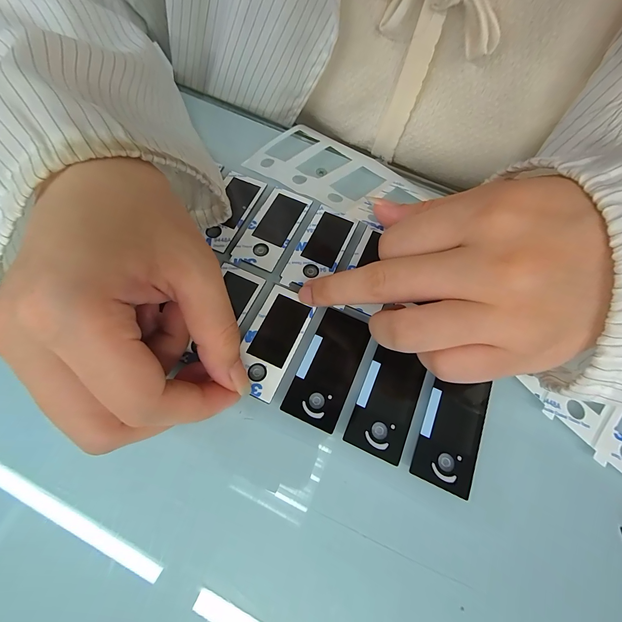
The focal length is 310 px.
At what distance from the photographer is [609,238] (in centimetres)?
10.2

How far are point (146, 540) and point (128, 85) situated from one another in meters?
0.89

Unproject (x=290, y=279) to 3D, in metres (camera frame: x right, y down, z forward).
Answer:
(-0.012, -0.018, 0.176)

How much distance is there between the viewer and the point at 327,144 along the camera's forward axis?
21.6 cm

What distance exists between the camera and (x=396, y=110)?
214 millimetres

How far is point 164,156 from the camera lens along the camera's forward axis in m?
0.13

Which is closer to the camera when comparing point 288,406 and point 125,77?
point 288,406

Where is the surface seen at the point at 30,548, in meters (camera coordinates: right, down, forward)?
(-0.780, 0.660, 0.856)

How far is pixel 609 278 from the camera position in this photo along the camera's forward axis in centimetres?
10.3

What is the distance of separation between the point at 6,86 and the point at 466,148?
241 mm

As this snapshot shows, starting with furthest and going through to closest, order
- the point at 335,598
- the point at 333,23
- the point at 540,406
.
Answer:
the point at 335,598
the point at 333,23
the point at 540,406

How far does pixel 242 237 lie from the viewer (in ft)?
0.61

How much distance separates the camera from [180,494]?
2.558 ft

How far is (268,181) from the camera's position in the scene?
0.20 m

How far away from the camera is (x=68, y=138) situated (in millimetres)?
110

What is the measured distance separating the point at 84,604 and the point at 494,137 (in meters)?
1.39

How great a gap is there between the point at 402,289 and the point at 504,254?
0.118 ft

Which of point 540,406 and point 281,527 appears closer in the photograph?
point 540,406

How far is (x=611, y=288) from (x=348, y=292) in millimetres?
91

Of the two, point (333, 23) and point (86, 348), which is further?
point (333, 23)

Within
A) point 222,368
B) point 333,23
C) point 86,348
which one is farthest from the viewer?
point 333,23

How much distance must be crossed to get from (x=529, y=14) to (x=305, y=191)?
141 mm

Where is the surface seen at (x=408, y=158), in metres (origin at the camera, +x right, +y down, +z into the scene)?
(0.076, -0.118, 0.238)
